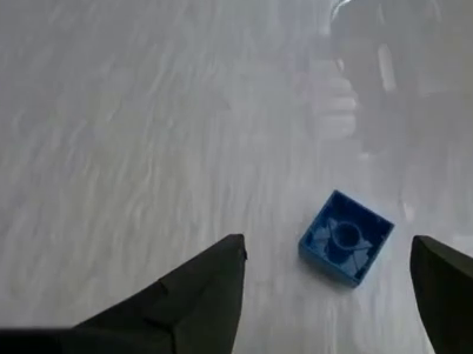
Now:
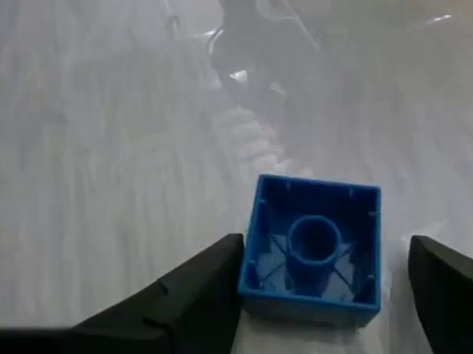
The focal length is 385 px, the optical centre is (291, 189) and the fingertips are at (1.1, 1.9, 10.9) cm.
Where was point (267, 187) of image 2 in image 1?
[336, 198]
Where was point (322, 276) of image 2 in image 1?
[344, 255]
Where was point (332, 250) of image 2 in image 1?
[353, 245]
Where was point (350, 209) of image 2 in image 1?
[374, 228]
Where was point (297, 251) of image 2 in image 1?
[335, 237]
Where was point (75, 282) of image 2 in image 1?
[218, 211]
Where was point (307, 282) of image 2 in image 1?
[335, 255]
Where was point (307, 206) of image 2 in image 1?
[352, 216]
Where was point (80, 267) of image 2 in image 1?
[222, 203]
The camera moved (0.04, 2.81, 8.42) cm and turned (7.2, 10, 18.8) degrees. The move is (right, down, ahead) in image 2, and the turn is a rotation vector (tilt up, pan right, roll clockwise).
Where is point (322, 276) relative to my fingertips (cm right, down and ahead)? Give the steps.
Match in image 1: (344, 255)
Lens distortion: small, but the point shifts too little to triangulate reliably
Depth by eye ~ 9.7 cm
Right of the camera = (x - centre x) * depth / focal length = (322 - 291) * 9.7 / 385 = 0.8 cm
Down from the camera = (y - centre y) * depth / focal length = (276 - 189) * 9.7 / 385 = 2.2 cm
Offset = (right, down, depth) - fingertips = (0.8, 2.2, 9.7) - (1.1, 1.9, 10.9) = (-0.3, 0.3, -1.2) cm
Between the fingers? yes
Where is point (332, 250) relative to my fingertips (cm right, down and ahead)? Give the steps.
Match in image 1: (353, 245)
Lens distortion: small
Without the rotation = (353, 245) rotated by (-7.2, -10, -18.8) degrees = (310, 281)
Disparity in y = 281 - 250 = 31 px
Pixels from centre = 281 - 189 = 92 px
Depth = (focal length * move down - pixels from centre * move ahead) / disparity = (385 * 2.81 - 92 * 8.42) / 31 = (1081.85 - 774.64) / 31 = 307.21 / 31 = 9.9 cm
Right of the camera = (x - centre x) * depth / focal length = (332 - 291) * 9.9 / 385 = 1.1 cm
Down from the camera = (y - centre y) * depth / focal length = (250 - 189) * 9.9 / 385 = 1.6 cm
Offset = (right, down, depth) - fingertips = (1.1, 1.6, 9.9) - (1.1, 1.9, 10.9) = (0.0, -0.3, -1.0) cm
Between the fingers? yes
